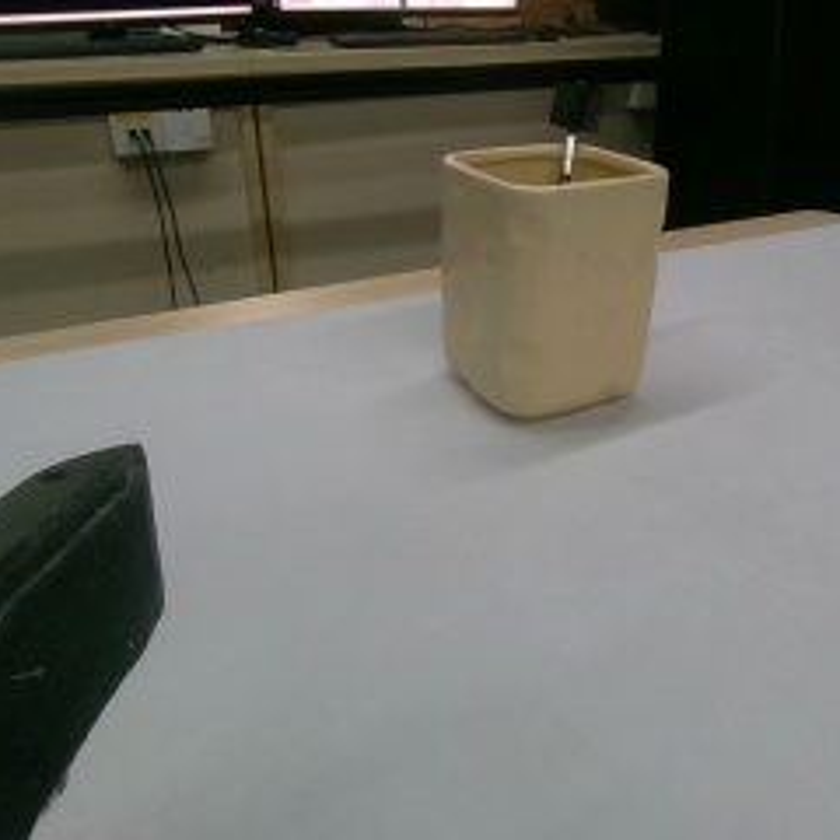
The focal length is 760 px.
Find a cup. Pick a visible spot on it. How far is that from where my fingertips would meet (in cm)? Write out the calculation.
Where the fingertips would meet: pixel (510, 470), depth: about 11.4 cm
Cup: pixel (551, 243), depth: about 30.6 cm
Ahead = object depth - fingertip depth = 30.6 - 11.4 = 19.2 cm
Right of the fingertips: about 3.3 cm
Down from the fingertips: about -7.9 cm
Total distance = sqrt(ahead^2 + right^2 + down^2) = sqrt(19.2^2 + 3.3^2 + (-7.9)^2) = 21.0 cm
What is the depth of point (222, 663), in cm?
23.1
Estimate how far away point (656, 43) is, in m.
1.467
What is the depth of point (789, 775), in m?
0.198
